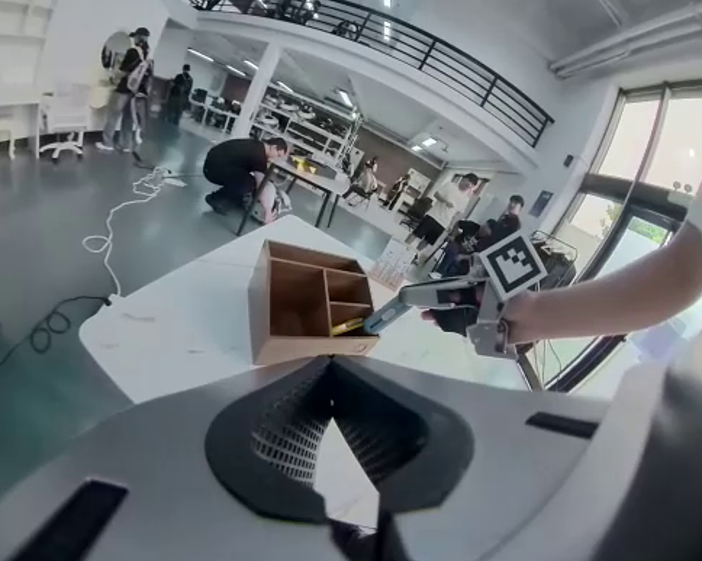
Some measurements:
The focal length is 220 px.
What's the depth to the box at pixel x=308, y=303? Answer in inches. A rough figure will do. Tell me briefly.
The distance between the lens and the box at pixel x=308, y=303 is 15 inches.

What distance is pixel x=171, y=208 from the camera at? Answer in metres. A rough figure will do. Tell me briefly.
The distance between the lens and pixel x=171, y=208 is 1.53 metres.

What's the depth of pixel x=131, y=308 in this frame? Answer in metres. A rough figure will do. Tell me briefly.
From the viewpoint of this photo, pixel x=131, y=308 is 0.23 metres away.

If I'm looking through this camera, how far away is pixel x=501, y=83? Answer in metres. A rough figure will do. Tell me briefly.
The distance between the lens and pixel x=501, y=83 is 2.65 metres.

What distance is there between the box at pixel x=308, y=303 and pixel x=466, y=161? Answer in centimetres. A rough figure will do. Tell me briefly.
Going straight from the box at pixel x=308, y=303 to pixel x=466, y=161 covers 620 centimetres.

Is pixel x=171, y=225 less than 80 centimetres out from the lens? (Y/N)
N.

